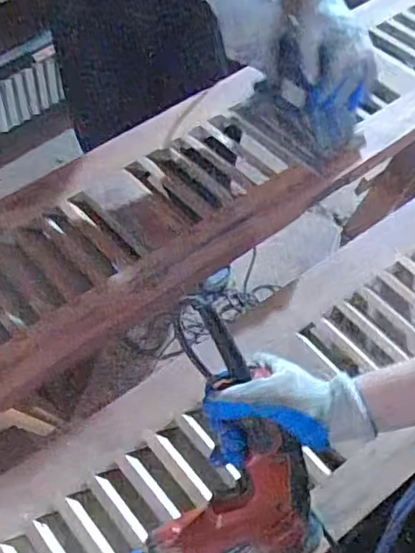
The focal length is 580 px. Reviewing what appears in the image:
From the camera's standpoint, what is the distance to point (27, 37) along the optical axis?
1947mm

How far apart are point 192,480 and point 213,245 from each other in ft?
1.099

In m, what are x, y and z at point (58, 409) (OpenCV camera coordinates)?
(-0.178, 0.160, 0.658)

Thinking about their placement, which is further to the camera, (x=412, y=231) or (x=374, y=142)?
(x=374, y=142)

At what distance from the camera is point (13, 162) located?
6.756ft

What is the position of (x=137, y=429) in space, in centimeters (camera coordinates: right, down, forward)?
(-8.3, 18.0, 64.9)

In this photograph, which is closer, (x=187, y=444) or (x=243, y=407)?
(x=243, y=407)

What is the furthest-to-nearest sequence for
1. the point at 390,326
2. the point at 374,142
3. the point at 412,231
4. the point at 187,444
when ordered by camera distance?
the point at 374,142, the point at 412,231, the point at 390,326, the point at 187,444

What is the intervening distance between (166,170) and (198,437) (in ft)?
1.450

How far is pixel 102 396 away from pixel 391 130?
638mm

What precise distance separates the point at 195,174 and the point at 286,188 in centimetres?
14.1

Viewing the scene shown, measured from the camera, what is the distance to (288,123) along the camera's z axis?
0.903 m

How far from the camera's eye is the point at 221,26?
867 mm

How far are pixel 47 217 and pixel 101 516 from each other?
0.450m

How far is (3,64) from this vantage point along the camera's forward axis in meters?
1.891

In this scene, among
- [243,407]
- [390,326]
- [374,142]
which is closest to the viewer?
[243,407]

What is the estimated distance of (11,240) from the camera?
820mm

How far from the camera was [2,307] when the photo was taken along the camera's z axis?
75.7 centimetres

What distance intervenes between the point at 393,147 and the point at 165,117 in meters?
0.363

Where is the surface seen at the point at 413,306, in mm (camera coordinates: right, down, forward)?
(264, 45, 773)

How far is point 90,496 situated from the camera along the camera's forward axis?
0.598 metres

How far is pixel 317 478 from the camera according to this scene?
2.039 feet

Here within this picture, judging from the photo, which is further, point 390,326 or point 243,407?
point 390,326
